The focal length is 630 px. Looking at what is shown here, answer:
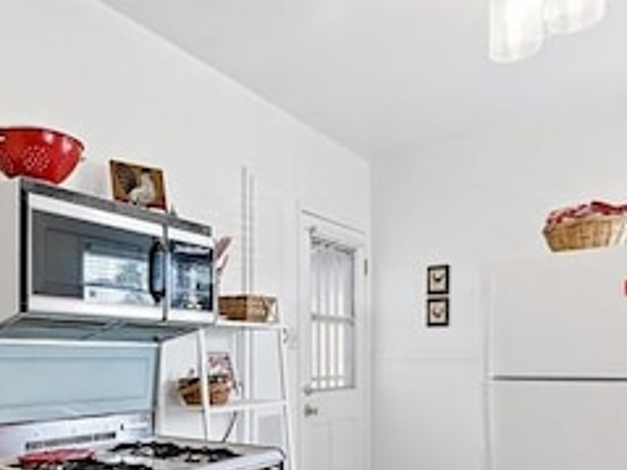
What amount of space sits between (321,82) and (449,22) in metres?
0.72

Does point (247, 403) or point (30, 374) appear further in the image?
point (247, 403)

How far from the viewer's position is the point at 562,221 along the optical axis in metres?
3.15

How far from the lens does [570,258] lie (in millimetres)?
3008

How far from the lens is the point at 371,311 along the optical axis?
4365 mm

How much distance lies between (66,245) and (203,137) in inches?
53.8

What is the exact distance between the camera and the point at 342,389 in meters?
3.99

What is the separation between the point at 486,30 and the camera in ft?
9.85

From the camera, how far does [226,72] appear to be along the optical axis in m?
3.20

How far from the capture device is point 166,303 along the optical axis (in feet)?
6.90

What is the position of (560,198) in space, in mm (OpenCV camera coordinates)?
(1352, -149, 3933)

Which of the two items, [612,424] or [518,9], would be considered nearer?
[518,9]

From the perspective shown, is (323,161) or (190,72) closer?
(190,72)

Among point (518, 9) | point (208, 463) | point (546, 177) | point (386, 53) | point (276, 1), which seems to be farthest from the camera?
point (546, 177)

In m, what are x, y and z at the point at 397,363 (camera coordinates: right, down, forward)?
(0.52, 0.89, 4.22)

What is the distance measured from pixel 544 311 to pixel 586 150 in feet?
4.16

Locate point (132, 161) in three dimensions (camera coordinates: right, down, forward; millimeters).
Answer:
(-775, -284, 2613)

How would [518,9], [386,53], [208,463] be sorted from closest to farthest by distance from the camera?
[208,463] → [518,9] → [386,53]

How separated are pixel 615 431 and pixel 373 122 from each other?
2.10 metres

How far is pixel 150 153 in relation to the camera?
2.71 meters

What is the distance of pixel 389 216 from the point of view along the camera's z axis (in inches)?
175

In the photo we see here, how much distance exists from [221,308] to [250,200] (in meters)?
0.69

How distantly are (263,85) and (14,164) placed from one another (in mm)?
1717
